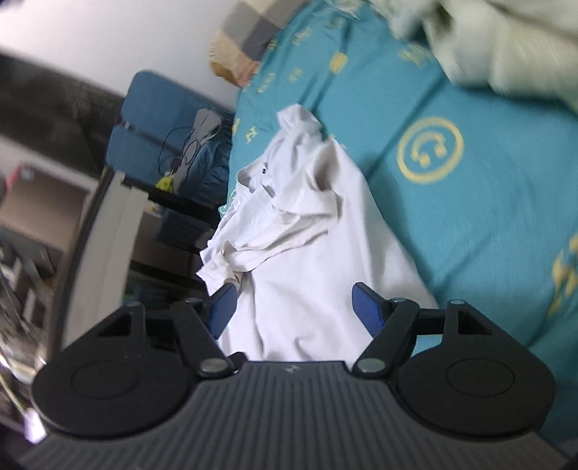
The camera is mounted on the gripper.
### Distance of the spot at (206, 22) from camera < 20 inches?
no

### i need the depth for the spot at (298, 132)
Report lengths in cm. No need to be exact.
37 centimetres

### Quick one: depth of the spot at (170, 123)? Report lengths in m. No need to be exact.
1.35 metres

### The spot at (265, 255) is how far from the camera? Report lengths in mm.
330 millimetres

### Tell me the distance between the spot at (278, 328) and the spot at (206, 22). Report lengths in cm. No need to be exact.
136 centimetres

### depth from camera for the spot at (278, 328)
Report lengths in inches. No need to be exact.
10 inches

